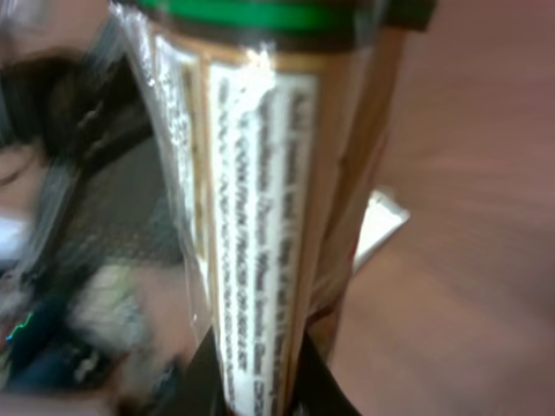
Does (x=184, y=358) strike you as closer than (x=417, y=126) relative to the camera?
No

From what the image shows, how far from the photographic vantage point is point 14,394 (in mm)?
387

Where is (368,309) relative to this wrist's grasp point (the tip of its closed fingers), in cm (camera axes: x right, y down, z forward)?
(10.6, 7.8, 32.9)

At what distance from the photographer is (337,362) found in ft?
1.42

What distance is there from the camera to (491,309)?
33.3 cm

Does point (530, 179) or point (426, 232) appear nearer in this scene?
point (530, 179)

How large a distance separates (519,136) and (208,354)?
15.09 inches

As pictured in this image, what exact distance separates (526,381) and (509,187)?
0.16 m

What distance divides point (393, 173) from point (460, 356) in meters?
0.21

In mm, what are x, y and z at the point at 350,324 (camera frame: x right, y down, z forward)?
(83, 133, 434)

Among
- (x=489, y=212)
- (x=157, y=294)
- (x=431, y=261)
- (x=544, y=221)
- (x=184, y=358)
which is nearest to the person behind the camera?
(x=544, y=221)

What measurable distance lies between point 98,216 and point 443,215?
18.42 inches

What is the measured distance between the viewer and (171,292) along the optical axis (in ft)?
2.53

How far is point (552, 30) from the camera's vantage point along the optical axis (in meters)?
0.36

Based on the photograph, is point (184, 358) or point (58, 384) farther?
point (184, 358)

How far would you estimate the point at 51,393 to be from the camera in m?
0.42

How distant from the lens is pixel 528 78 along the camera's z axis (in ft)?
1.21

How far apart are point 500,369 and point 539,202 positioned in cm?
14.4

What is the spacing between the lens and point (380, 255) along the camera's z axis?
16.99 inches

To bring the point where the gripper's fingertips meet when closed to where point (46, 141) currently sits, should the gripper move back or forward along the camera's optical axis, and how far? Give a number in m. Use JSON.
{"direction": "forward", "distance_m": 0.178}

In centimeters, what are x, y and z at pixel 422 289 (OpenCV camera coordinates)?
(14.5, 8.2, 38.4)

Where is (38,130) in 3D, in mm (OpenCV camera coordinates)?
(-177, -58, 267)

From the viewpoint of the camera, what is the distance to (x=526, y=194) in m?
0.34

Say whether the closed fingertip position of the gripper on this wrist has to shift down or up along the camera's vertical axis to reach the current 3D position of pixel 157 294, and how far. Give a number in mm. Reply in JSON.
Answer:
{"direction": "down", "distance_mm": 155}

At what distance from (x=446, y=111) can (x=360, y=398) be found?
12.80 inches

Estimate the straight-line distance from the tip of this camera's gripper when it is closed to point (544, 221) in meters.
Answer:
0.33

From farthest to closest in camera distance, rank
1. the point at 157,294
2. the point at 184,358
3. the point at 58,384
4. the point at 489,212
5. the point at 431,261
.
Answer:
the point at 157,294
the point at 184,358
the point at 58,384
the point at 431,261
the point at 489,212
